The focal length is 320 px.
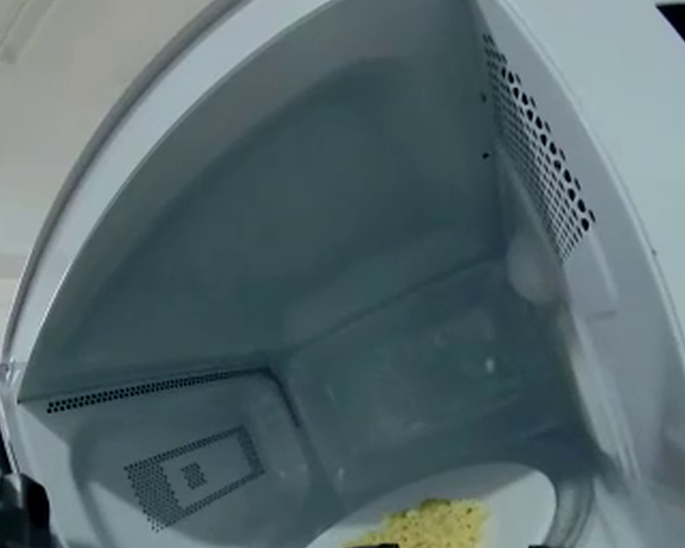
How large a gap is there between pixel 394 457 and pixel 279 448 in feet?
0.428

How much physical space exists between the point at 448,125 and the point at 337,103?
43 millimetres

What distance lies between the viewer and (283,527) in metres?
0.259

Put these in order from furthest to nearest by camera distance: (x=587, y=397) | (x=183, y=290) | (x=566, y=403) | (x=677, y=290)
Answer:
1. (x=566, y=403)
2. (x=183, y=290)
3. (x=587, y=397)
4. (x=677, y=290)

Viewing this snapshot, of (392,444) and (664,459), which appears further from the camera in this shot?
(392,444)

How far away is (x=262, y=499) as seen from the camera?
0.284 meters

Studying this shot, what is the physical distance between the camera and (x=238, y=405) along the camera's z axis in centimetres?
33.0

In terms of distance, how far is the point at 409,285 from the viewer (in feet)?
1.018

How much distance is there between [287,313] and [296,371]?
0.124 meters

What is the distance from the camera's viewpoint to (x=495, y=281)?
0.282 metres

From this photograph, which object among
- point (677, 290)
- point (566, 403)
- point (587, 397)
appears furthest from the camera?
point (566, 403)

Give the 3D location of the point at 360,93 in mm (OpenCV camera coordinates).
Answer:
(3, -53, 96)

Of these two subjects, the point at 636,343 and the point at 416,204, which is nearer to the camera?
the point at 636,343

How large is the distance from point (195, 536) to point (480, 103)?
0.336 m

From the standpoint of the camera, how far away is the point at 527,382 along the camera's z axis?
25.2 cm

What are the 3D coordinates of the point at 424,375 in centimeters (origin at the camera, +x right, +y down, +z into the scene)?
(8.0, 10.1, 30.9)

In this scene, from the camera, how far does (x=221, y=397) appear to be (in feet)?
1.028

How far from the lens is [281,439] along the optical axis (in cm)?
34.0

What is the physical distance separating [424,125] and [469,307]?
21.7 cm

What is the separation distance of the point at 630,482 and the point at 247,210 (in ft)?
0.567

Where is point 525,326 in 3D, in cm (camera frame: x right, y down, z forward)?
(16.5, 4.1, 26.2)

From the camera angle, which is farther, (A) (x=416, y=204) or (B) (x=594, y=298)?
(A) (x=416, y=204)

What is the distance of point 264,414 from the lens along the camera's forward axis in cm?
34.6
